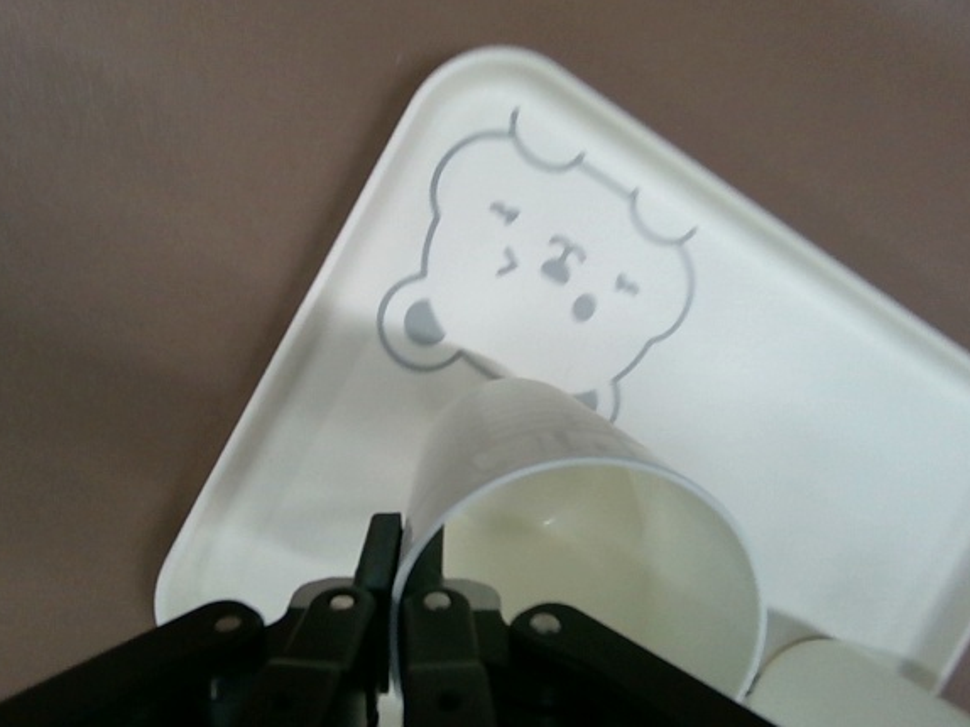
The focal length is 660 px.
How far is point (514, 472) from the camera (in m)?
0.126
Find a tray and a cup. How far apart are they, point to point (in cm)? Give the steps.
Tray: pixel (529, 235), depth ≈ 21.5 cm
Cup: pixel (555, 508), depth ≈ 22.2 cm
Offset in the image plane ≈ 9.2 cm
Depth offset = 22.2 − 21.5 = 0.7 cm
Straight-line distance = √(offset in the image plane² + depth offset²) = √(9.2² + 0.7²) = 9.2 cm
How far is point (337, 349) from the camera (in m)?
0.207
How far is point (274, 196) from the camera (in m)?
0.201
